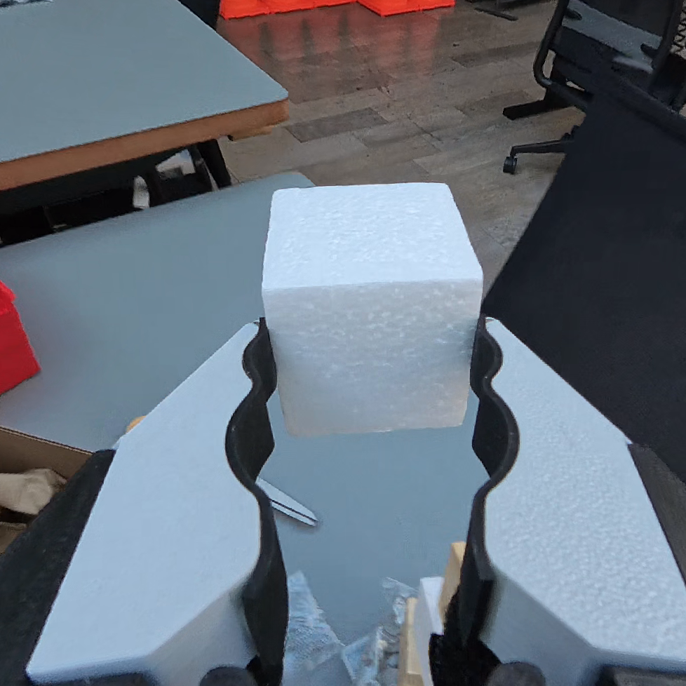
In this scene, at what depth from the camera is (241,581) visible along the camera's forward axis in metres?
0.070

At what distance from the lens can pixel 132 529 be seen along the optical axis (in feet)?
0.258

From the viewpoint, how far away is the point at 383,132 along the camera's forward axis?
8.541ft

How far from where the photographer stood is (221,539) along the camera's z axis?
76 millimetres

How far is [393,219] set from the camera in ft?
0.462

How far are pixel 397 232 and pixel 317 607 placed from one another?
1.245 ft

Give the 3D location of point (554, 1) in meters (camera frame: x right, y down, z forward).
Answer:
(1.530, -2.435, 4.069)

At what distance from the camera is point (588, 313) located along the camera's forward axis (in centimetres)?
63.6

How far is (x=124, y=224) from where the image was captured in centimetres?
77.1

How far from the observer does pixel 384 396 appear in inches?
5.71

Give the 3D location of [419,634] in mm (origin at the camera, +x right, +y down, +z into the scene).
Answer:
(46, 170, 318)

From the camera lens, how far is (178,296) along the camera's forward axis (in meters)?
0.678

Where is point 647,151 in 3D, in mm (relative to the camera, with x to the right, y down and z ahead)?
(307, -192, 556)
